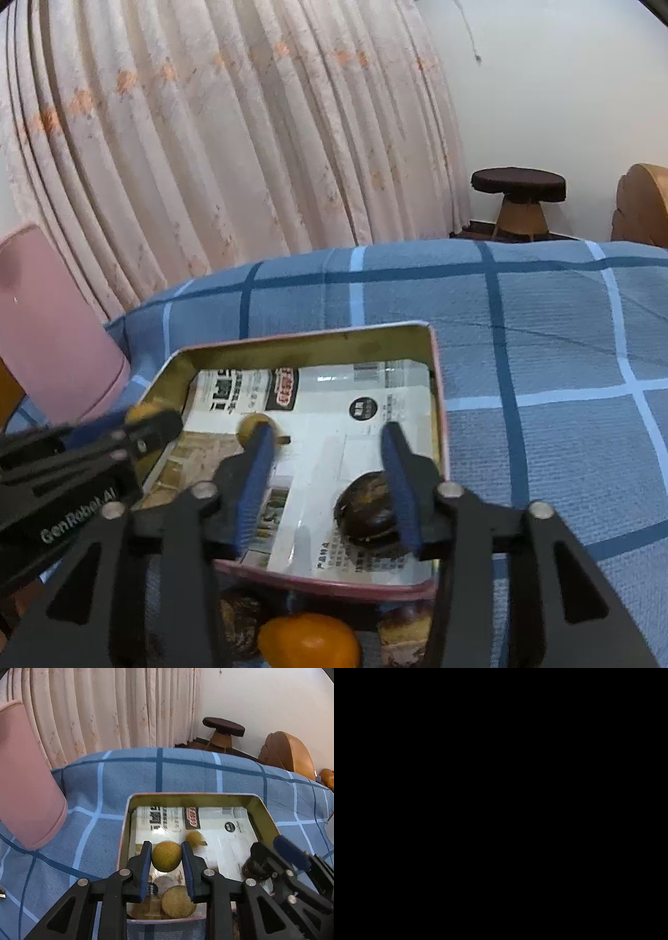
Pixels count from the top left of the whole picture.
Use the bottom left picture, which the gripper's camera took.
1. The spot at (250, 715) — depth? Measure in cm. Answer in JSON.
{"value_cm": 162.7}
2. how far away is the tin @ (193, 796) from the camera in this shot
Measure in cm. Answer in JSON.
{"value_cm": 19.1}
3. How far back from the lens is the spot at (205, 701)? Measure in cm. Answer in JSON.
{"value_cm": 180.9}
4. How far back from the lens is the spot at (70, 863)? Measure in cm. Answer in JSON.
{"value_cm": 14.7}
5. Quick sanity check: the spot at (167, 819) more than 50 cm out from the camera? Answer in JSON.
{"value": false}
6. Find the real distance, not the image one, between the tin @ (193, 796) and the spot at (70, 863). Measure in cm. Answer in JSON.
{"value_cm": 19.8}
